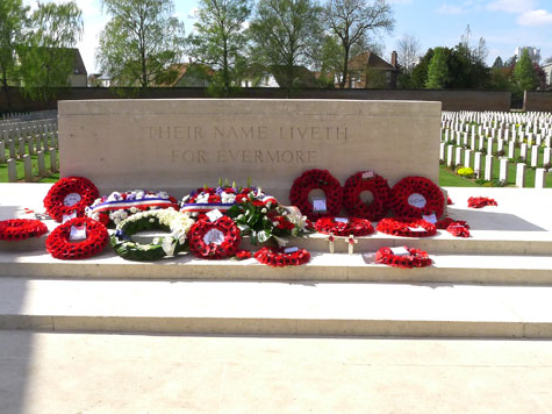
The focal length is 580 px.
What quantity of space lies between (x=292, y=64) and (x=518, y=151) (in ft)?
94.3

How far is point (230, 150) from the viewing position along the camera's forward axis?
706cm

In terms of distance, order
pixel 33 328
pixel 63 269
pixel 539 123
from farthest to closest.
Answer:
pixel 539 123 > pixel 63 269 > pixel 33 328

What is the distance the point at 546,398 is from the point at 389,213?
11.6ft

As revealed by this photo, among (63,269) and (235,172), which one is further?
(235,172)

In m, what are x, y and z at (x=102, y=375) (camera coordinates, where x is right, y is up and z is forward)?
(-1.09, -1.06, 3.59)

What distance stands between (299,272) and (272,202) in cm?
97

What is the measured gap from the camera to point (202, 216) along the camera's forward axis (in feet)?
19.2

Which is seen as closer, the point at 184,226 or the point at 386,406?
the point at 386,406

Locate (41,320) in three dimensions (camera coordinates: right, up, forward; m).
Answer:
(-1.77, -0.85, 4.27)

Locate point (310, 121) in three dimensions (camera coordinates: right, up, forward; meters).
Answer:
(0.41, 1.03, 6.99)

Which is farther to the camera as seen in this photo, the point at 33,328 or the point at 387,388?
the point at 33,328

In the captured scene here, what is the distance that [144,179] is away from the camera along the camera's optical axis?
7136mm

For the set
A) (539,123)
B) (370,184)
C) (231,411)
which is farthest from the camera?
(539,123)

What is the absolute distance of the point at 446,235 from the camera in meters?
5.97

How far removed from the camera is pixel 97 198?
6.84 m

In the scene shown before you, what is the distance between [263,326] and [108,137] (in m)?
3.79

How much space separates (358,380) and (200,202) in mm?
3043

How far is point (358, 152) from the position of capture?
277 inches

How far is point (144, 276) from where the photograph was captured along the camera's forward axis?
17.1ft

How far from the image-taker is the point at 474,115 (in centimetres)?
3643

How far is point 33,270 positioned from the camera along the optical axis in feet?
17.1

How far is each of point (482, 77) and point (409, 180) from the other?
51.0 m
